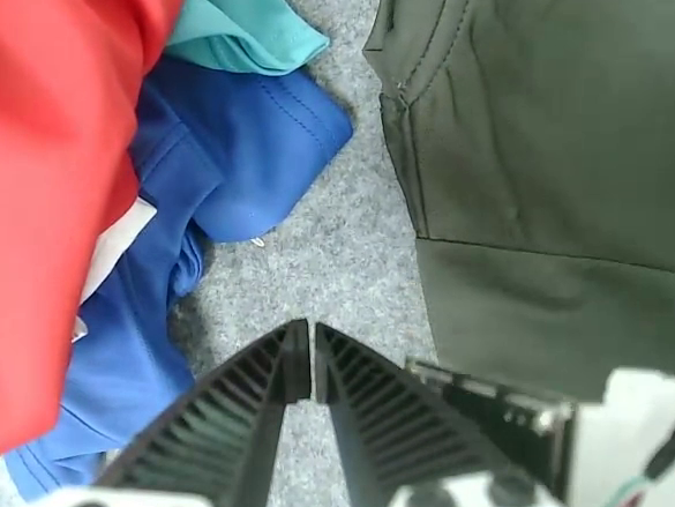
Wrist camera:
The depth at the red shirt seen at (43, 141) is 9.9 cm.
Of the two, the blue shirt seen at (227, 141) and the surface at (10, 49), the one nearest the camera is the surface at (10, 49).
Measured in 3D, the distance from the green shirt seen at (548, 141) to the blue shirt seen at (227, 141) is 12.3 cm.
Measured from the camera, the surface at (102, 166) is 10.5 cm away.
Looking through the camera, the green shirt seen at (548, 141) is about 20.2 cm away.
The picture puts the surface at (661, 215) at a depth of 19.9 cm.
